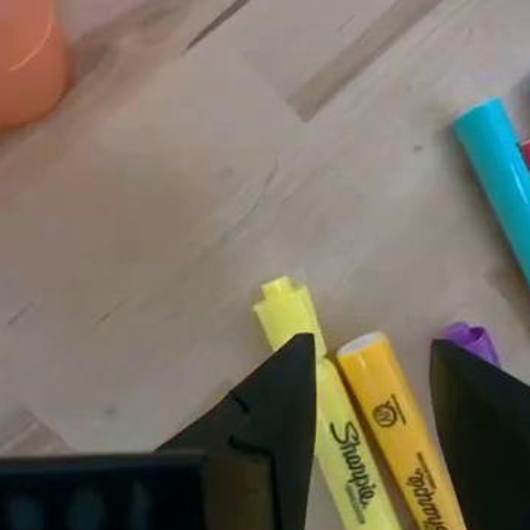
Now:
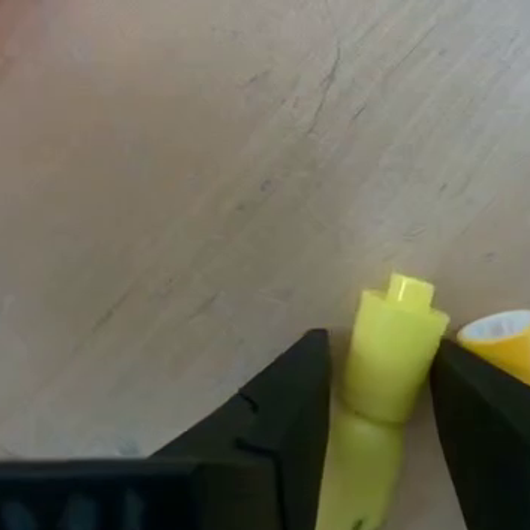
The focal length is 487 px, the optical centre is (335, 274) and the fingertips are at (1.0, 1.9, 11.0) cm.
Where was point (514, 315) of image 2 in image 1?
[369, 336]
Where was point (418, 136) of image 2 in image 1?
[323, 217]
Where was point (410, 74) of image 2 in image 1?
[321, 179]
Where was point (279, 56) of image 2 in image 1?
[239, 161]
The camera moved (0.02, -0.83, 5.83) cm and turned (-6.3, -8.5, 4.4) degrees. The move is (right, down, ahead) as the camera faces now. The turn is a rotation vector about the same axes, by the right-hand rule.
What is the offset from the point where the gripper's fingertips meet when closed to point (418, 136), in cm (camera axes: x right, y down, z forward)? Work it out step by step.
Match in image 1: (323, 217)
Lens distortion: small
Without the rotation = (323, 217) rotated by (6.3, 8.5, -4.4) degrees = (389, 159)
Disparity in x = 389 − 418 = -29 px
Pixels from centre = 389 − 335 = 54 px
Depth = (focal length × move right − pixels from centre × move ahead) ÷ disparity = (487 × 0.02 − 54 × 5.83) ÷ (-29) = (9.74 − 314.82) ÷ (-29) = -305.08 ÷ (-29) = 10.5 cm
Right of the camera = (x − centre x) × depth ÷ focal length = (418 − 335) × 10.5 ÷ 487 = 1.8 cm
Down from the camera = (y − centre y) × depth ÷ focal length = (136 − 274) × 10.5 ÷ 487 = -3.0 cm
Offset = (right, down, depth) − fingertips = (1.8, -3.0, 10.5) − (1.0, 1.9, 11.0) = (0.8, -4.9, -0.5) cm
Between the fingers? no
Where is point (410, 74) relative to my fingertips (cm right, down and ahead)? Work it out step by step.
Match in image 1: (321, 179)
Lens distortion: small
Without the rotation = (321, 179) rotated by (6.3, 8.5, -4.4) degrees = (385, 120)
Disparity in y = 120 − 74 = 46 px
Pixels from centre = 120 − 274 = -154 px
Depth = (focal length × move down − pixels from centre × move ahead) ÷ disparity = (487 × (-0.83) − (-154) × 5.83) ÷ 46 = (-404.21 − (-897.82)) ÷ 46 = 493.61 ÷ 46 = 10.7 cm
Right of the camera = (x − centre x) × depth ÷ focal length = (410 − 335) × 10.7 ÷ 487 = 1.6 cm
Down from the camera = (y − centre y) × depth ÷ focal length = (74 − 274) × 10.7 ÷ 487 = -4.4 cm
Offset = (right, down, depth) − fingertips = (1.6, -4.4, 10.7) − (1.0, 1.9, 11.0) = (0.6, -6.3, -0.3) cm
Between the fingers? no
